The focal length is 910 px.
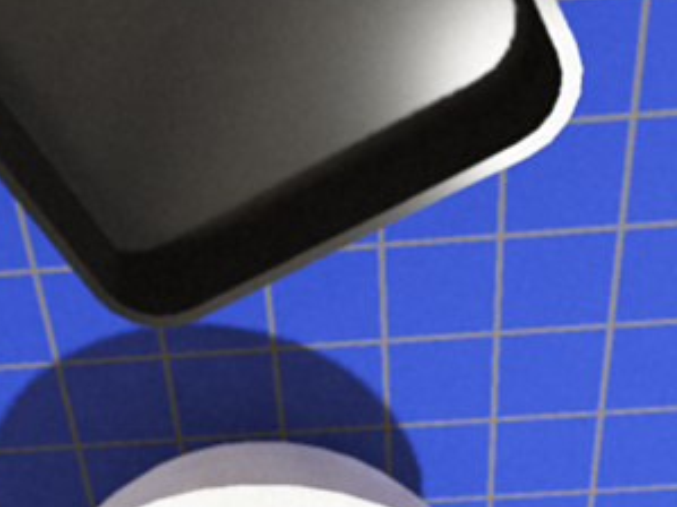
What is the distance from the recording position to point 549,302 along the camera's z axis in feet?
1.098

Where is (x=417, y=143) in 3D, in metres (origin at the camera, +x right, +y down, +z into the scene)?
(0.025, -0.036, 0.296)

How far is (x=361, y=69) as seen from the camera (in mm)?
282

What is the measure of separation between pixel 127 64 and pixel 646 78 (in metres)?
0.162

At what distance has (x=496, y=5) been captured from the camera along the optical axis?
0.903 feet

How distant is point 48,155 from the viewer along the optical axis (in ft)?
0.948

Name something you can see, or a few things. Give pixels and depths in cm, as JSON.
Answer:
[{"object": "tray", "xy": [238, 35], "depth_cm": 27.4}]

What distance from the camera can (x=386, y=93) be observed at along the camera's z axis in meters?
0.287

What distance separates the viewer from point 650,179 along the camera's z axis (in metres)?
0.312

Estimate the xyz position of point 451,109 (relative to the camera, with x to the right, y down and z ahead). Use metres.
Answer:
(0.036, -0.046, 0.291)

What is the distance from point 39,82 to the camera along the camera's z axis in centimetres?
27.7

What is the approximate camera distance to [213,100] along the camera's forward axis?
11.17 inches
